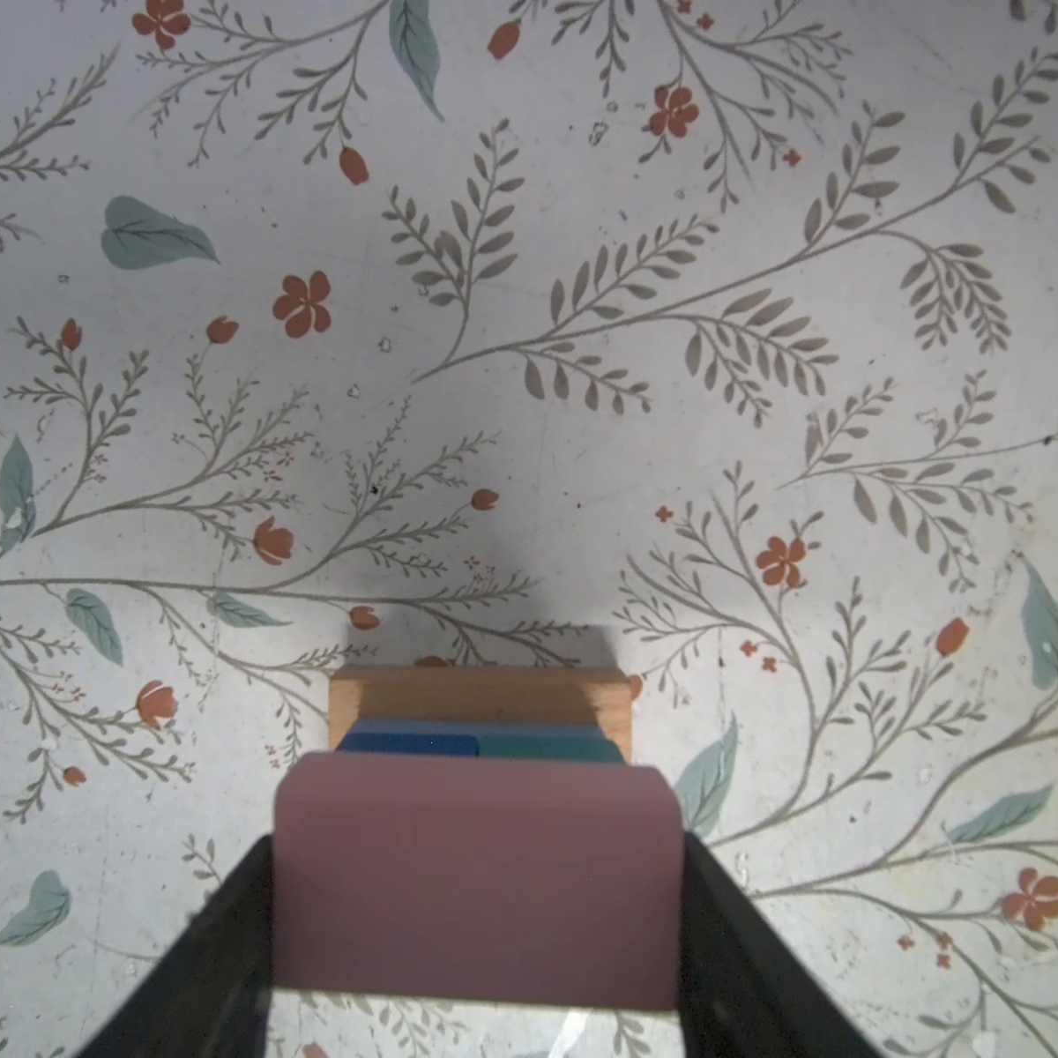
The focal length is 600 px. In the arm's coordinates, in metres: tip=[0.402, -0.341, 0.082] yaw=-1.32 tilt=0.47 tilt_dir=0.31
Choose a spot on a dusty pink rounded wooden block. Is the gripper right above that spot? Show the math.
Dusty pink rounded wooden block: pixel (474, 904)
Spot straight below the gripper: (468, 873)
Offset right in the image ≈ 0.001 m
Offset up in the image ≈ 0.001 m
Image right, in the arm's axes = (cos(yaw), sin(yaw)) = (cos(-1.32), sin(-1.32)) = (0.248, -0.969)
Image up, in the arm's axes = (-sin(yaw), cos(yaw)) = (0.969, 0.248)
Move = offset right × image right + offset up × image up = 0.001 × (0.248, -0.969) + 0.001 × (0.969, 0.248) = (0.001, -0.001) m
Target = tip + move = (0.402, -0.341) + (0.001, -0.001) = (0.403, -0.342) m
Length of the move = √(0.001² + (-0.001)²) = 0.001 m
Lined up (within 0.02 m)? 0.001 < 0.02, so yes
